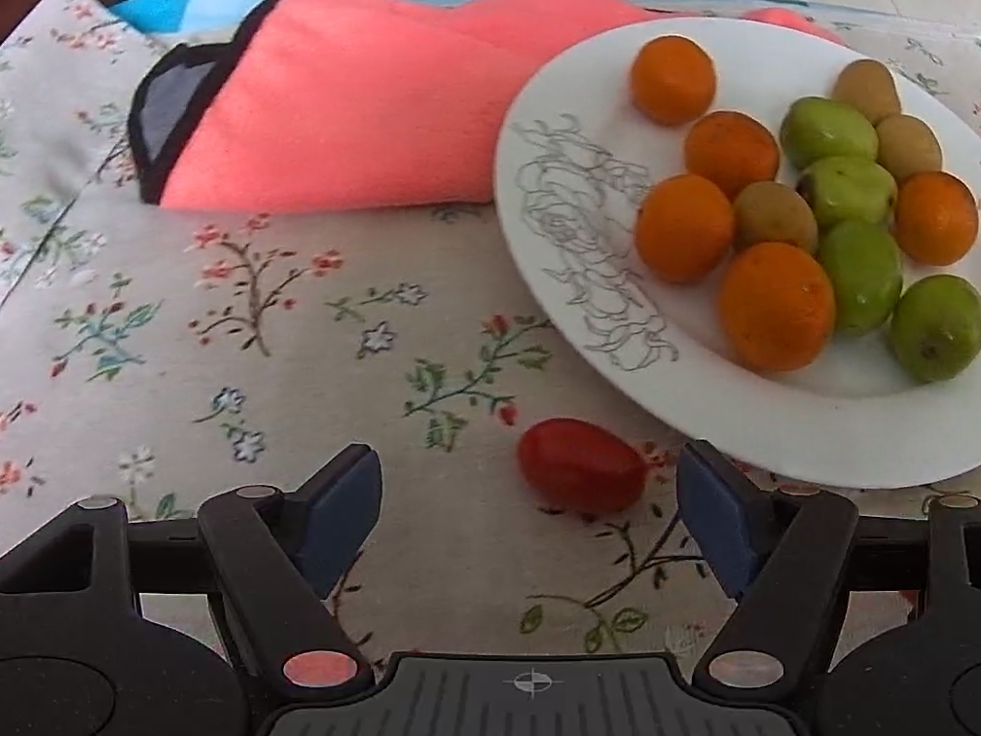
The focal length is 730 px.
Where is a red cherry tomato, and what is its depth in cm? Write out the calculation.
Position in the image: (574, 463)
Edges: (517, 451), (645, 483)
Apparent size = sqrt((645 - 517)**2 + (483 - 451)**2) = 132 px
Real size ~ 3.2 cm
Depth = focal length * real size / apparent size = 730 * 3.2 / 132 = 17.7 cm
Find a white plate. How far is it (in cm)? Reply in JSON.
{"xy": [580, 156], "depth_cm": 23.3}
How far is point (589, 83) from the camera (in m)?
0.25
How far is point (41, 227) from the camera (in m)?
0.22
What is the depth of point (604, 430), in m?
0.17
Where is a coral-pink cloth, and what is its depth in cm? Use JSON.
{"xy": [358, 99], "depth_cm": 23.7}
